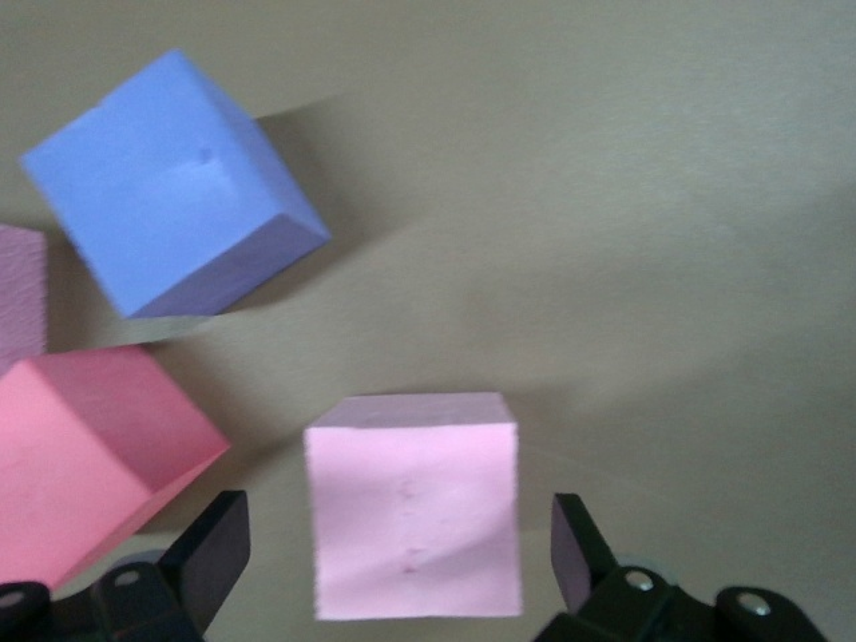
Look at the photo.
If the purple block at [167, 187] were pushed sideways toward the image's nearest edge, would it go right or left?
left
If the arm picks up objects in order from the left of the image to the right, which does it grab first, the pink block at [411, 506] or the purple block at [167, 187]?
the purple block
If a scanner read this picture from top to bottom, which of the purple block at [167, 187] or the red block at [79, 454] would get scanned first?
the purple block
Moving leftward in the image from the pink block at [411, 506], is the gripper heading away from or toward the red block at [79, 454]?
toward
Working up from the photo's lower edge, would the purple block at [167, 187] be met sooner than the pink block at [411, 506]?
no
